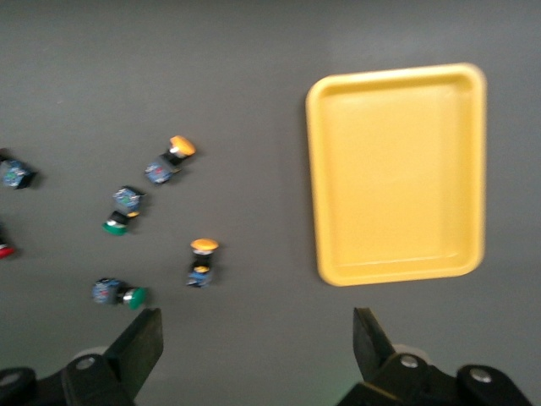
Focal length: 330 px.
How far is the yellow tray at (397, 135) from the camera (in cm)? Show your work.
Physical size ≈ 33.2 cm
Edge pixels: (393, 70), (409, 279)
Apparent size = √((409 − 393)² + (279 − 70)²) = 210 px
Depth = focal length × physical size ÷ apparent size = 330 × 33.2 ÷ 210 = 52.2 cm
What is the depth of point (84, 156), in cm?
54.8
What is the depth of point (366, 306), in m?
0.579
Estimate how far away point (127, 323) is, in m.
0.600
